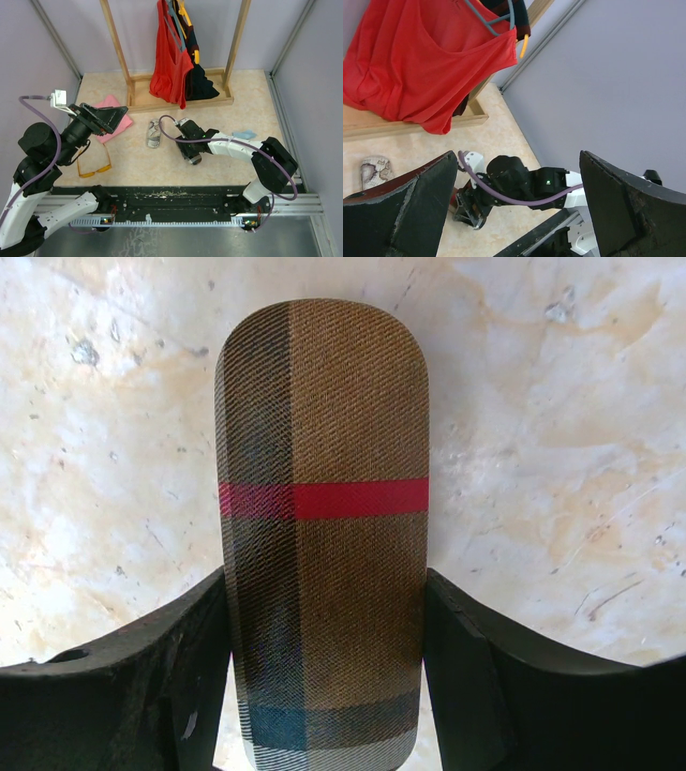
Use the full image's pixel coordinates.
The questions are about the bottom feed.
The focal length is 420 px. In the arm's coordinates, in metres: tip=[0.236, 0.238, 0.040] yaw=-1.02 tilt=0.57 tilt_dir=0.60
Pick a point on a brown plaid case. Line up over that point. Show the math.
Brown plaid case: at (321, 417)
Going straight down, the gripper lands at: (332, 574)
Gap right in the image ≈ -0.002 m
Gap up in the image ≈ 0.055 m
Image right, in the arm's axes = (cos(yaw), sin(yaw)) = (cos(-1.02), sin(-1.02)) = (0.523, -0.852)
Image up, in the arm's axes = (-sin(yaw), cos(yaw)) = (0.852, 0.523)
Move = gap right · image right + gap up · image up = -0.002 · (0.523, -0.852) + 0.055 · (0.852, 0.523) = (0.046, 0.030) m
New position = tip + move = (0.236, 0.238) + (0.046, 0.030) = (0.282, 0.268) m
Distance to move = √(0.046² + 0.030²) = 0.055 m
Lined up before the move (within 0.02 m)? 0.055 ≥ 0.02, so no
